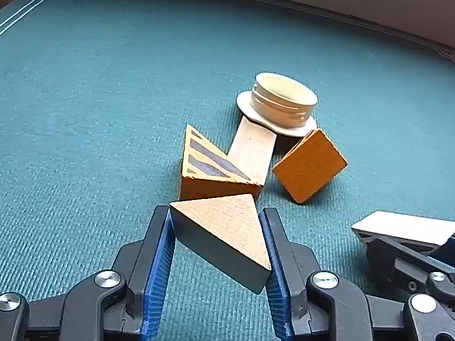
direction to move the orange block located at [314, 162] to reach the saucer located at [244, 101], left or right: left
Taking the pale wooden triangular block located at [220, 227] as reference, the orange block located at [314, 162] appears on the right side in the photo.
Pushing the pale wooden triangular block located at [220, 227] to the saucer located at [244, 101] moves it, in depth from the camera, farther
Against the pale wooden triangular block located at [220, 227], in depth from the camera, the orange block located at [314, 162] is farther.
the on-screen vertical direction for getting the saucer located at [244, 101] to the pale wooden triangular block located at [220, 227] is down
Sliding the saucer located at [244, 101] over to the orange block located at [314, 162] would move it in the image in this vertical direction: down.
